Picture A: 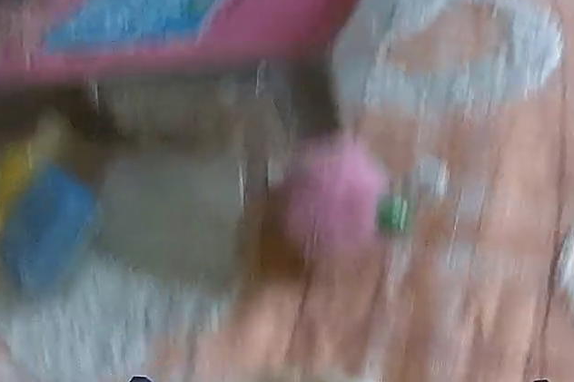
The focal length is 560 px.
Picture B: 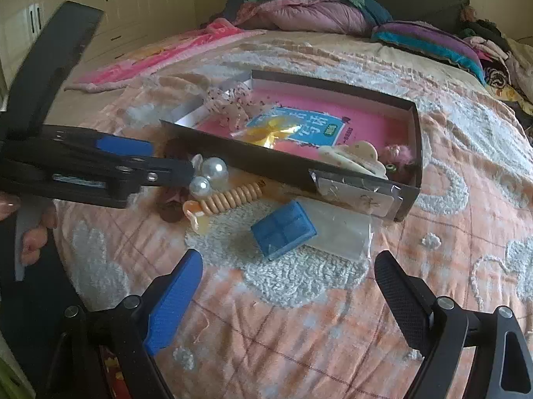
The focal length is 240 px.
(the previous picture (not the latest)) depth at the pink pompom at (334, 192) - 0.161m
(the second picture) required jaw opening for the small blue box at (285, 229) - 0.044m
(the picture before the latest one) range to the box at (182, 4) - 0.288m
